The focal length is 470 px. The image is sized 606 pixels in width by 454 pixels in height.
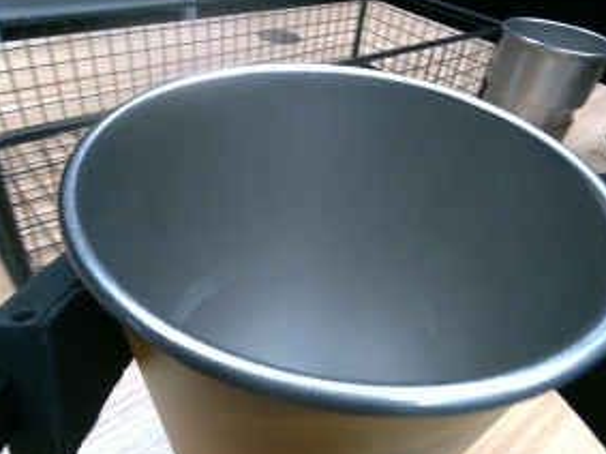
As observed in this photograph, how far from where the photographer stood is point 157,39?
470 mm

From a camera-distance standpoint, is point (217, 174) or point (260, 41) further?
point (260, 41)

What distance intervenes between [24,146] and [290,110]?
0.850 ft

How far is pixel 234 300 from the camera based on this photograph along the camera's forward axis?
11.8 cm

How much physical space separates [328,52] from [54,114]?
292mm

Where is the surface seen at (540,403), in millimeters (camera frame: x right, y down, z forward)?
(99, 74, 200)

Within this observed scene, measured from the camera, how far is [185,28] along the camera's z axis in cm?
50.5

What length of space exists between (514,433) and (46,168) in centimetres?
28.2

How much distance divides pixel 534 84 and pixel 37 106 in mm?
353

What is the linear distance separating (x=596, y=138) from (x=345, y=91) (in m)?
0.397

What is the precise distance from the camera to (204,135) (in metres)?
0.095

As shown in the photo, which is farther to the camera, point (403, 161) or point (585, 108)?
point (585, 108)

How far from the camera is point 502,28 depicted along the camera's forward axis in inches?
13.59

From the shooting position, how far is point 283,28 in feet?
1.787

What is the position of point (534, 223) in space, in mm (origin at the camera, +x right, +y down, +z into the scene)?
(42, -1, 86)

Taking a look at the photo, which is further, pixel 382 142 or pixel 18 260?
pixel 18 260

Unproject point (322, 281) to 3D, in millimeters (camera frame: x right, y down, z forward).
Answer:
(5, 15, 125)

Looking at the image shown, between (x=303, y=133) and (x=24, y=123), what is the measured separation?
0.932 ft

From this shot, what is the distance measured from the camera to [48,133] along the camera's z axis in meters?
0.163

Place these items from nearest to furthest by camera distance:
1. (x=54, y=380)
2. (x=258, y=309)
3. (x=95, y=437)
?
(x=54, y=380) < (x=258, y=309) < (x=95, y=437)

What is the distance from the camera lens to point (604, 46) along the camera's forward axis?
33.8cm

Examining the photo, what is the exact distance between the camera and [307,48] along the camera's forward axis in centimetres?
50.0

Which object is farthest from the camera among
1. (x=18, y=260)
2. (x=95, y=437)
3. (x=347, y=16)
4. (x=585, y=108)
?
(x=347, y=16)
